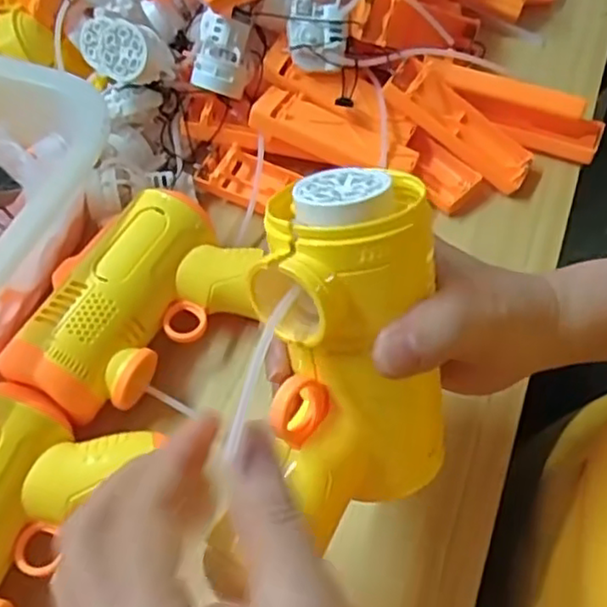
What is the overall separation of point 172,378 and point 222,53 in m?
0.211

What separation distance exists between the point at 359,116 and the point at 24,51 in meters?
0.240

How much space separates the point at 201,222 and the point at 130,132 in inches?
3.93

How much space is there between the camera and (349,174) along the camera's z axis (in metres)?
0.236

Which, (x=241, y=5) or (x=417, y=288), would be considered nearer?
(x=417, y=288)

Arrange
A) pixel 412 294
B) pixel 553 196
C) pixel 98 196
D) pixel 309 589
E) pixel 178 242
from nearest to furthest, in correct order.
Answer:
pixel 309 589, pixel 412 294, pixel 178 242, pixel 98 196, pixel 553 196

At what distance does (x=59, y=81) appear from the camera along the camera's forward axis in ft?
1.307

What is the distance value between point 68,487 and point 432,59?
13.04 inches

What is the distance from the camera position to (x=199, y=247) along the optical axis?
385mm

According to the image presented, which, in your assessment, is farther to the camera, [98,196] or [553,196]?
[553,196]

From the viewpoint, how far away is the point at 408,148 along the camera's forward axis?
0.425m

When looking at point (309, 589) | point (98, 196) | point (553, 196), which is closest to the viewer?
point (309, 589)

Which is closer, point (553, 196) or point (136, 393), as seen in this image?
point (136, 393)

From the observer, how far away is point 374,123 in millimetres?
430

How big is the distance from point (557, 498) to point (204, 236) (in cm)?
24.3

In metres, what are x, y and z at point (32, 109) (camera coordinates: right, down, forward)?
(-0.166, -0.119, 0.412)

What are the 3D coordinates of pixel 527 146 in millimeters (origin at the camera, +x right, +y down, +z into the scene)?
(154, -108, 452)

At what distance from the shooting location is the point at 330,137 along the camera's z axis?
419mm

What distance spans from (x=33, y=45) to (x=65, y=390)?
270 mm

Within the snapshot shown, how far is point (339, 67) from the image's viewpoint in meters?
0.422

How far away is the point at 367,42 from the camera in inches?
16.70

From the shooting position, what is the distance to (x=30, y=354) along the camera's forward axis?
0.336 meters

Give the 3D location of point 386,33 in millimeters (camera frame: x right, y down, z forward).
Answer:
(53, -172, 420)
